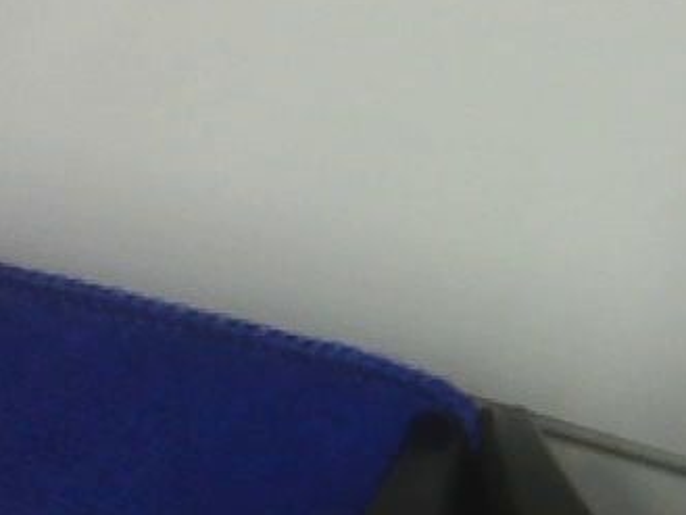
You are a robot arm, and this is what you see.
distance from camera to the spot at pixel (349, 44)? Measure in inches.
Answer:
7.5
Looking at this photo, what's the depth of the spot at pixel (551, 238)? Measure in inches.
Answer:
6.6
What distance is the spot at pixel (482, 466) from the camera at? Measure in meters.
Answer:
0.103
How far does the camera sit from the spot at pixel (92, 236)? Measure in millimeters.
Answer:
183
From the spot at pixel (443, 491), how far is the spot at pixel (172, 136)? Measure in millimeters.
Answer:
109
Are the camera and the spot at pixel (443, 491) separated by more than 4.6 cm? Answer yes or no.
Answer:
yes
